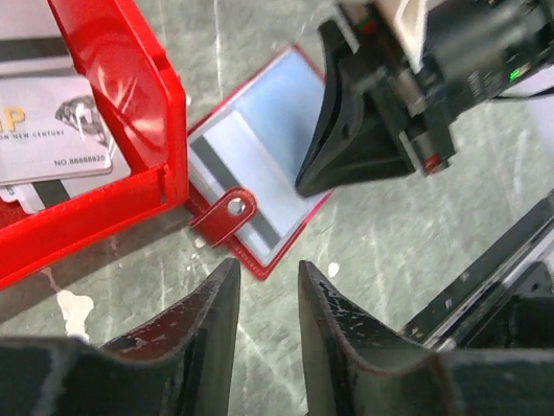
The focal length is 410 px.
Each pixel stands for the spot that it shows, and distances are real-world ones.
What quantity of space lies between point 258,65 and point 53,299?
0.215 m

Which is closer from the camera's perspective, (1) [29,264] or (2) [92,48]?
(1) [29,264]

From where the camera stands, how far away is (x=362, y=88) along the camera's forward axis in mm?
189

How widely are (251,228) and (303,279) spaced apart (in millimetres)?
152

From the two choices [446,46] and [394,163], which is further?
[394,163]

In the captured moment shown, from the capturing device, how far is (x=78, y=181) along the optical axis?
0.699 ft

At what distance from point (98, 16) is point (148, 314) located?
15.4 centimetres

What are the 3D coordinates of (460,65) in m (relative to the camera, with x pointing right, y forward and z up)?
(0.088, 0.199, 0.069)

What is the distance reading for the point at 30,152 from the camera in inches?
7.95

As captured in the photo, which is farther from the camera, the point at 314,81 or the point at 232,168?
the point at 314,81

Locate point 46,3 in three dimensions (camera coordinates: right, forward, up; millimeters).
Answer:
(-126, 223, 111)

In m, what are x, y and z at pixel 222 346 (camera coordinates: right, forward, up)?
(-0.013, 0.099, -0.034)

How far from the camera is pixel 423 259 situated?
1.200ft

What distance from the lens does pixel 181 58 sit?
0.915ft

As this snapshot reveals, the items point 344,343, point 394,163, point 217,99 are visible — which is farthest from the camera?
point 217,99

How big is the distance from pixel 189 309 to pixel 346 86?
14.9 centimetres

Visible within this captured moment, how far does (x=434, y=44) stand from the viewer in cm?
19.8

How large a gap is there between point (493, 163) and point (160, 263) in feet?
1.325

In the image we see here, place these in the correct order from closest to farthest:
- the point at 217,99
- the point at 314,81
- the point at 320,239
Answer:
1. the point at 217,99
2. the point at 320,239
3. the point at 314,81

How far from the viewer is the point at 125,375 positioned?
41mm

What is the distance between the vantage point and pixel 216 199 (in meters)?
0.267

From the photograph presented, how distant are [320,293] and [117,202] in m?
0.126

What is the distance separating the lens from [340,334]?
8.2cm
